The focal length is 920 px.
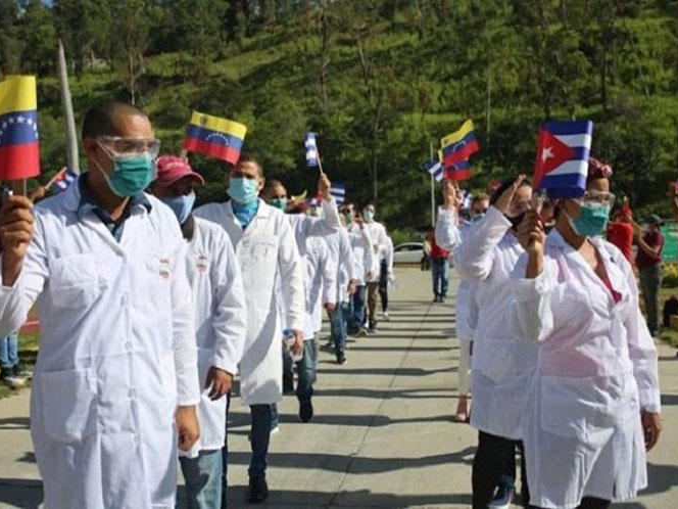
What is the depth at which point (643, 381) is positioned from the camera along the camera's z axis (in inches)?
162

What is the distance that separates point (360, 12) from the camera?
64804 mm

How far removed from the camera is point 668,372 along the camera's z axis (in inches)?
411

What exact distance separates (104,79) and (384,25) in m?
23.0

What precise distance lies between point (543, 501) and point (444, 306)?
16.0 m

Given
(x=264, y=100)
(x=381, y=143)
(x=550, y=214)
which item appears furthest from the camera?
(x=264, y=100)

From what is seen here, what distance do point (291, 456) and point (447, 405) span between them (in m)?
2.30

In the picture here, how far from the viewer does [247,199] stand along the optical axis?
6141mm

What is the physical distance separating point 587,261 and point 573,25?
55987 mm

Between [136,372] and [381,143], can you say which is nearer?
[136,372]

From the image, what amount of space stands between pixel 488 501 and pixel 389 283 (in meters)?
13.3

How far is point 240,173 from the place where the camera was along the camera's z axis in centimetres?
609

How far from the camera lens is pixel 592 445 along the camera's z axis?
385 centimetres

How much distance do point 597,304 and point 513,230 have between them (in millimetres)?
1303

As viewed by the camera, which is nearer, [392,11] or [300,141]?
[300,141]

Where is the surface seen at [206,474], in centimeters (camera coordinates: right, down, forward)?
(-65, 109, 457)

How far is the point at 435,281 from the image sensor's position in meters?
20.8

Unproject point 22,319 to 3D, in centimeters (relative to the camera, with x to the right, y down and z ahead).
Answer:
(-106, 22, 309)

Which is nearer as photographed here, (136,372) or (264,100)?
(136,372)

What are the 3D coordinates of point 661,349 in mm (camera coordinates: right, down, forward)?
(4355, 1277, 12456)

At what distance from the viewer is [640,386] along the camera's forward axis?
163 inches

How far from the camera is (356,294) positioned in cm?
1502

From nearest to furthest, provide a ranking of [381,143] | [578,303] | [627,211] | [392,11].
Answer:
[578,303] < [627,211] < [381,143] < [392,11]
